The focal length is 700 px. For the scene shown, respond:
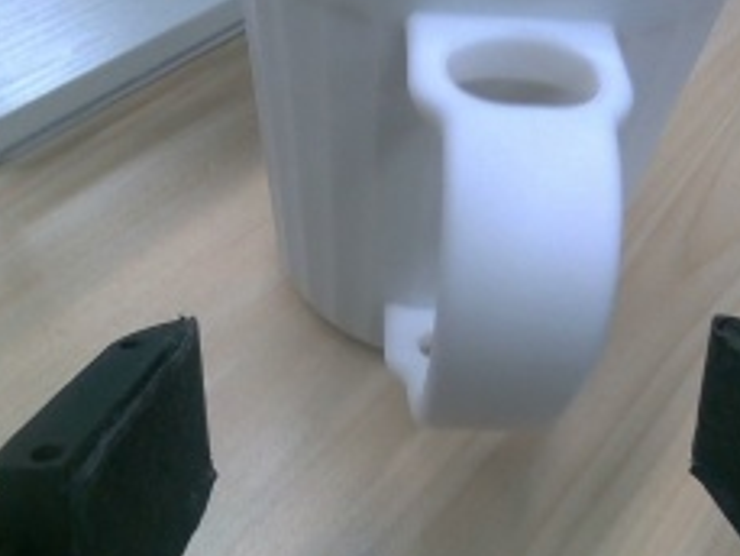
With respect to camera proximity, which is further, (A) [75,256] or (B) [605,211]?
(A) [75,256]

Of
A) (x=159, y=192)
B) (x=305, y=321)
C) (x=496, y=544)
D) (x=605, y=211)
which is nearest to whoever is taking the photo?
(x=605, y=211)

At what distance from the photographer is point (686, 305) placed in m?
0.177

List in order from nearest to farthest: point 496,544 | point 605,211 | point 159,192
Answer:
point 605,211
point 496,544
point 159,192

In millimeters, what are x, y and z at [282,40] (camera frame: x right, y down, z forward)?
(-13, -37, 111)

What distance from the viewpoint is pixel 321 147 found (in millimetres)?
120

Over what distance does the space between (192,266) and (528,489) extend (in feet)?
0.321

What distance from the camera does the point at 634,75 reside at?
103 millimetres

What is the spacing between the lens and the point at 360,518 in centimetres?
13.9

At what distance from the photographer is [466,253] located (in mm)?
78

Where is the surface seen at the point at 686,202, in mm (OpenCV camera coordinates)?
(92, -22, 202)

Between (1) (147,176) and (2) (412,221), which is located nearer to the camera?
(2) (412,221)

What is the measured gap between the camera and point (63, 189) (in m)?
0.195

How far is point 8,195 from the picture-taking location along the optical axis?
193 mm

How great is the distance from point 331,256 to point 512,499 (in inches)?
2.46

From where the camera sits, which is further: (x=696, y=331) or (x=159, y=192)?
(x=159, y=192)

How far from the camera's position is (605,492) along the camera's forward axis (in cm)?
14.4

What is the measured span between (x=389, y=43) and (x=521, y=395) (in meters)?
0.051

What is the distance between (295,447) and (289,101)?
72 millimetres

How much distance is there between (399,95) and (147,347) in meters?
0.050

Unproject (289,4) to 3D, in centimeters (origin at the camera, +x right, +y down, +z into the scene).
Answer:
(-1.2, -4.0, 10.5)

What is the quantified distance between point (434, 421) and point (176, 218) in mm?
116

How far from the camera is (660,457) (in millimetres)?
150
